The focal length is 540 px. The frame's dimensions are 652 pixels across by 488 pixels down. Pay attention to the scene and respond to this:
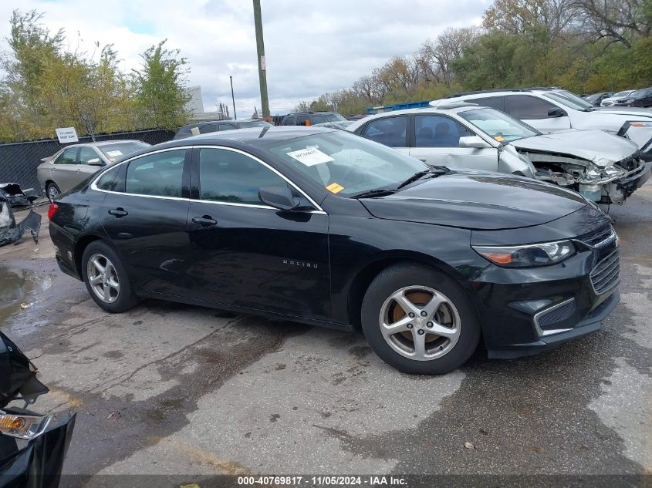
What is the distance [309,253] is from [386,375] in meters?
0.97

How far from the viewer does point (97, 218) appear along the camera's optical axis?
5055mm

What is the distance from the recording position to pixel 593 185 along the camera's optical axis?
631cm

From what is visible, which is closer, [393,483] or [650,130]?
[393,483]

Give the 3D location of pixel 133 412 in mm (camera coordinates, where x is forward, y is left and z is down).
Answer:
(3461, 1233, 1079)

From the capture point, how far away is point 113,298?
17.1ft

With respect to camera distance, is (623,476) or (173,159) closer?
(623,476)

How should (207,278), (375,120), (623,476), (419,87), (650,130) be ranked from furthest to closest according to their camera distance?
(419,87), (650,130), (375,120), (207,278), (623,476)

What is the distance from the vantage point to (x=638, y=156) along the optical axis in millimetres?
6957

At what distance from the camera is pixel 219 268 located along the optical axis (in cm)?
423

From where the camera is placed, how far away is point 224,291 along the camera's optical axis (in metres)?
4.29

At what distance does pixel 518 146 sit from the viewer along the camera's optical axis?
6926mm

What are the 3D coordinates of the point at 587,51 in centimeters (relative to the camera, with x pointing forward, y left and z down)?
(4188, -2030, -1497)

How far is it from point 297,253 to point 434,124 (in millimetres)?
4360

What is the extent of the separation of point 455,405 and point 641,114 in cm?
880

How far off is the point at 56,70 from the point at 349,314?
18661 mm

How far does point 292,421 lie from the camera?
10.4 feet

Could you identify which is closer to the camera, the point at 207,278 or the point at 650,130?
the point at 207,278

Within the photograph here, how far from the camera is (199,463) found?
287 centimetres

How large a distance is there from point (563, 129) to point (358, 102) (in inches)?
2113

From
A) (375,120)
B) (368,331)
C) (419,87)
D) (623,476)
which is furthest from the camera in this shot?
(419,87)

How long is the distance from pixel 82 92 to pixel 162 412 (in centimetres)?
1861

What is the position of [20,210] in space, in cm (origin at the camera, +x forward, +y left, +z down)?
(1402, 794, -88)
